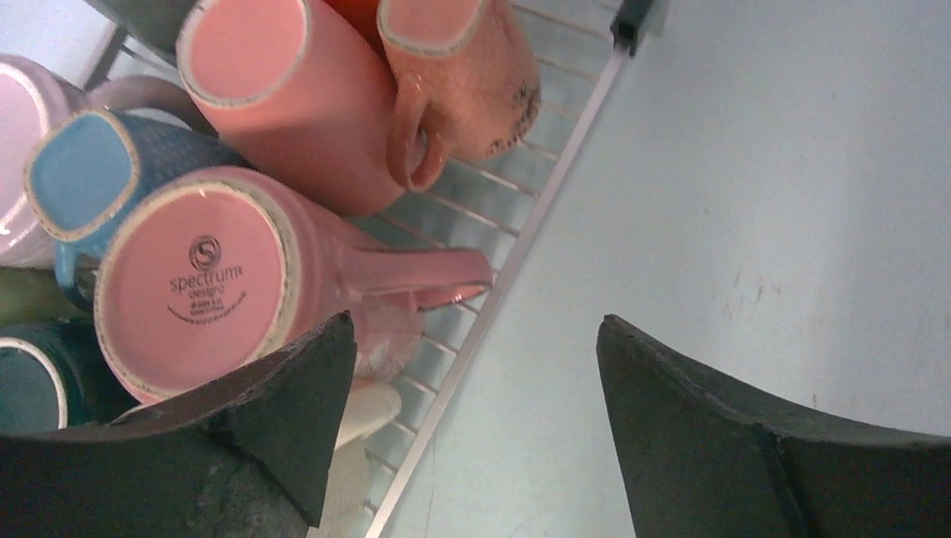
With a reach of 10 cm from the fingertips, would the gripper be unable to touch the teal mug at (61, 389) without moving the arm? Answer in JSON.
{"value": true}
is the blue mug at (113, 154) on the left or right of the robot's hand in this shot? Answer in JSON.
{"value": "left"}
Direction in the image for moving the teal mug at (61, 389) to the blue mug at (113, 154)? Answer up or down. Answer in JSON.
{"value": "up"}
